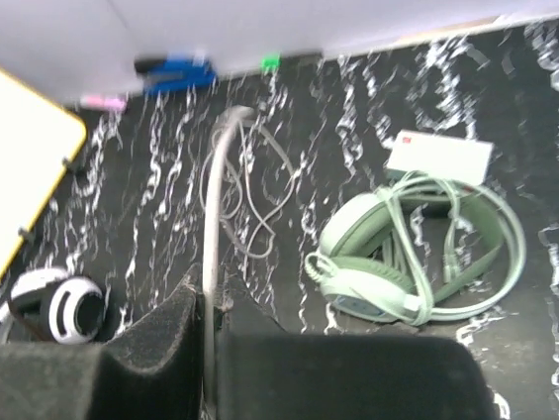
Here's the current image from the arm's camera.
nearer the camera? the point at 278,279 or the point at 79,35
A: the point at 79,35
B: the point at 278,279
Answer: B
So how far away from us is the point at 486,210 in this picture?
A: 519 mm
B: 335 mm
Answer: A
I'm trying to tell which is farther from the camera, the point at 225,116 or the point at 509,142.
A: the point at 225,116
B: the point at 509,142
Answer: A
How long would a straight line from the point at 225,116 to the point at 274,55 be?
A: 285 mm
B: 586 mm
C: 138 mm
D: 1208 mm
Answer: C
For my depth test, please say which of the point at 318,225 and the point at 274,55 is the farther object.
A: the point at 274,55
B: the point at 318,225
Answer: A
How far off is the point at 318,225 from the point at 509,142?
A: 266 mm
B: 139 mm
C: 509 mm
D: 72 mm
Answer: A
